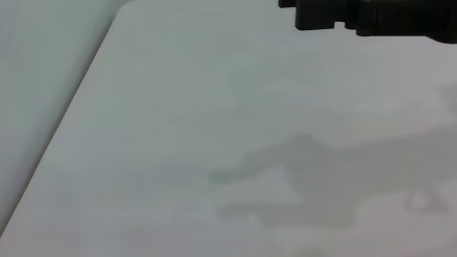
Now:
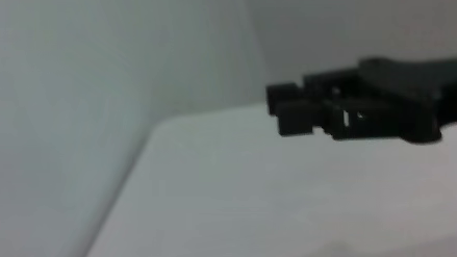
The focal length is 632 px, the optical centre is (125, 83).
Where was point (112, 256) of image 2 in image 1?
[82, 138]
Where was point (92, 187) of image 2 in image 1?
[57, 66]
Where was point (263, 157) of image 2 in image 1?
[241, 45]
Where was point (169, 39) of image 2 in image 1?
out of view
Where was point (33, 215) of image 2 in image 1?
[0, 91]
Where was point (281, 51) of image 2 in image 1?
out of view
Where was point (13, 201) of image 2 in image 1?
out of view
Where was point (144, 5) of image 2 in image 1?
out of view
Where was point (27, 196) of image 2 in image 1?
out of view
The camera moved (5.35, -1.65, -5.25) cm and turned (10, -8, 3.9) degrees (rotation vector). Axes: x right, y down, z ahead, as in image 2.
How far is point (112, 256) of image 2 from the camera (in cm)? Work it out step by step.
Same point in image 1: (82, 138)
Lens distortion: small
Corrected for the turn = (82, 138) rotated by (-10, 8, -3.9) degrees = (178, 252)
Disparity in x = 178 − 112 = 66 px
Pixels from centre = 178 − 125 = 53 px
Depth = (focal length × move right − pixels from centre × move ahead) / disparity = (632 × 5.35 − 53 × (-5.25)) / 66 = (3381.2 − (-278.25)) / 66 = 3659.45 / 66 = 55.4 cm
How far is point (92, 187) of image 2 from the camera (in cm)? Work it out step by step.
Same point in image 1: (57, 66)
Lens distortion: small
Corrected for the turn = (57, 66) rotated by (-10, 8, -3.9) degrees = (148, 179)
Disparity in x = 148 − 92 = 56 px
Pixels from centre = 148 − 125 = 23 px
Depth = (focal length × move right − pixels from centre × move ahead) / disparity = (632 × 5.35 − 23 × (-5.25)) / 56 = (3381.2 − (-120.75)) / 56 = 3501.95 / 56 = 62.5 cm
